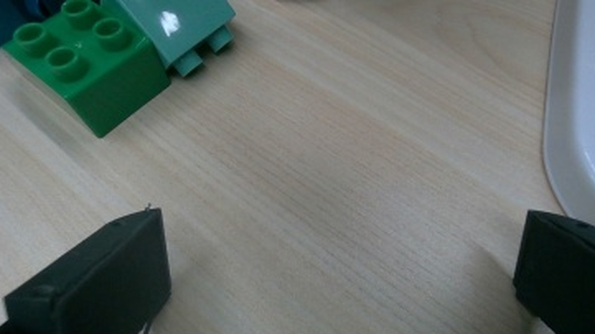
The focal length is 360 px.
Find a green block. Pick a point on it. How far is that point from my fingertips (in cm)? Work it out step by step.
Where the fingertips would meet: at (337, 218), depth: about 11.2 cm
Green block: at (84, 51), depth: about 11.0 cm
Forward = object depth - fingertip depth = 11.0 - 11.2 = -0.2 cm
Right of the fingertips: about -7.8 cm
Down from the fingertips: about -5.1 cm
Total distance = sqrt(forward^2 + right^2 + down^2) = sqrt((-0.2)^2 + (-7.8)^2 + (-5.1)^2) = 9.3 cm
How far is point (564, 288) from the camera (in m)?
0.07
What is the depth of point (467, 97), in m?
0.13
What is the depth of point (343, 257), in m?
0.10
